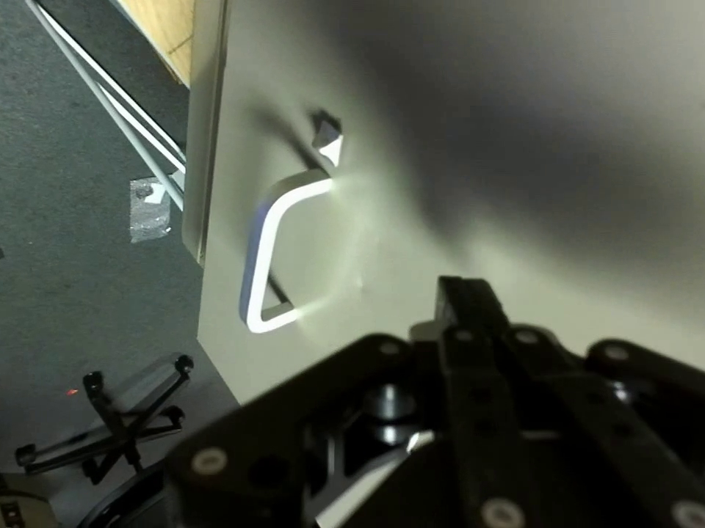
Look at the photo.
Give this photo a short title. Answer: Robot gripper near a cabinet handle
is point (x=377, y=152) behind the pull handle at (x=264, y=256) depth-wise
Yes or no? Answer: no
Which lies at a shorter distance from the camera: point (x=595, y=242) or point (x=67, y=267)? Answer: point (x=595, y=242)
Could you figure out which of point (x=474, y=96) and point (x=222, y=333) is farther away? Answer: point (x=222, y=333)
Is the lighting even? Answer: No, the pale panel has bright patches and dark, soft-edged shadows.
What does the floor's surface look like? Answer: It is dark grey with a fine, speckled, carpet-like texture.
